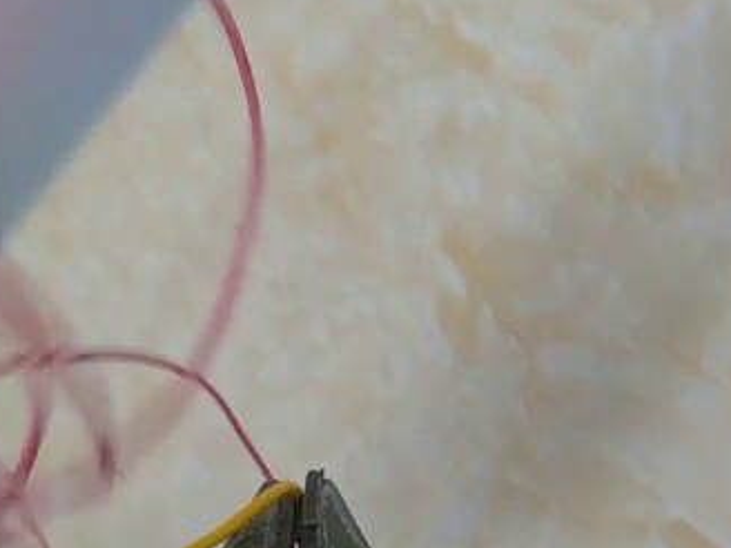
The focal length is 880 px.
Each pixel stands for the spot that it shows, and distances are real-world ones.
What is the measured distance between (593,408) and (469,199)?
0.088 m

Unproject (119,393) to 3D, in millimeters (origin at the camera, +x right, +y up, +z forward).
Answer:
(-102, -49, 355)

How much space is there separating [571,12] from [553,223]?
8.0 centimetres

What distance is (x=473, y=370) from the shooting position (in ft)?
0.951

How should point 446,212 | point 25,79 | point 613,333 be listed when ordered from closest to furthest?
point 613,333
point 446,212
point 25,79

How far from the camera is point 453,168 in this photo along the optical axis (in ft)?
1.055

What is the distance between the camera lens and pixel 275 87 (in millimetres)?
374

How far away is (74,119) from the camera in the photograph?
0.432 metres

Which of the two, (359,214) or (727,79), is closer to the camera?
(727,79)

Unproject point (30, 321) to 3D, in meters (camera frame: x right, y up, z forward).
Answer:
(-0.153, -0.022, 0.393)

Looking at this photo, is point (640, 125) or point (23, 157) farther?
point (23, 157)

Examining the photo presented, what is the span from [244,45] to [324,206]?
96mm

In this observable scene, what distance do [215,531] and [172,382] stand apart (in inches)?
2.67

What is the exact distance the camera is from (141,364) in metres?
0.354

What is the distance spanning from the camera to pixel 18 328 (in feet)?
1.296

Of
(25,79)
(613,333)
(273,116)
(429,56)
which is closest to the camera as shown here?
(613,333)

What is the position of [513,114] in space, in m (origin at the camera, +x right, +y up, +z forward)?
(0.052, 0.055, 0.318)

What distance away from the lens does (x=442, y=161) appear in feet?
1.064

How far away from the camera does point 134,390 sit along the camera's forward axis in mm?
351

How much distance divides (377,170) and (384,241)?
0.030 meters

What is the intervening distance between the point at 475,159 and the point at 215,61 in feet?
0.463

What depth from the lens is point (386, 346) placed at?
12.10 inches

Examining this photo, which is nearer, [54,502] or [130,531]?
[130,531]
